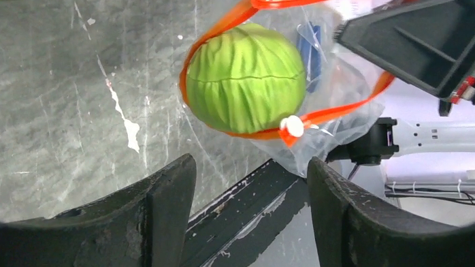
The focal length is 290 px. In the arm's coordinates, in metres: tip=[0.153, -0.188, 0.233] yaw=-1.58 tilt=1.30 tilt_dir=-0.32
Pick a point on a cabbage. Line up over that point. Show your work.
Cabbage: pixel (246, 77)
Where the gripper would land: (90, 177)
Offset right in the picture ≈ 0.021 m
Offset up in the picture ≈ 0.059 m
Picture right, in the arm's axes = (cos(yaw), sin(yaw)) = (cos(-1.58), sin(-1.58)) = (-0.009, -1.000)
Picture up, in the arm's axes = (-sin(yaw), cos(yaw)) = (1.000, -0.009)
Move = offset right × picture right + offset up × picture up = 0.021 × (-0.009, -1.000) + 0.059 × (1.000, -0.009) = (0.059, -0.022) m
Target = tip + move = (0.153, -0.188) + (0.059, -0.022) = (0.212, -0.210) m
Distance to move = √(0.059² + (-0.022)²) = 0.063 m
Lined up before the move (within 0.02 m)? 0.063 ≥ 0.02, so no
